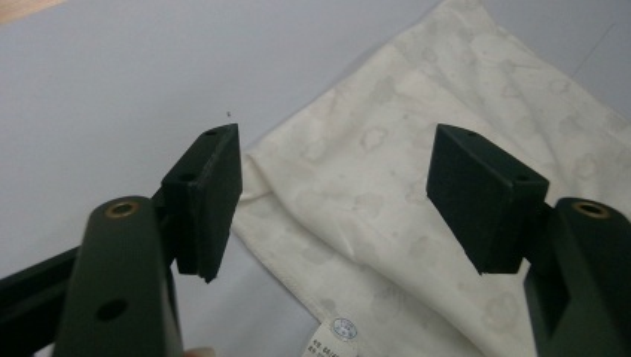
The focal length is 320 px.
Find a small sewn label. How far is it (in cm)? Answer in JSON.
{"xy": [340, 330], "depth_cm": 15.9}
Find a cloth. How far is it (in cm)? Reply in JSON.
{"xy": [340, 226], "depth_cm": 18.1}
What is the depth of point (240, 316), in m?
0.16
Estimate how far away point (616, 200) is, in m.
0.22
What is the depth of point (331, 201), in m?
0.19
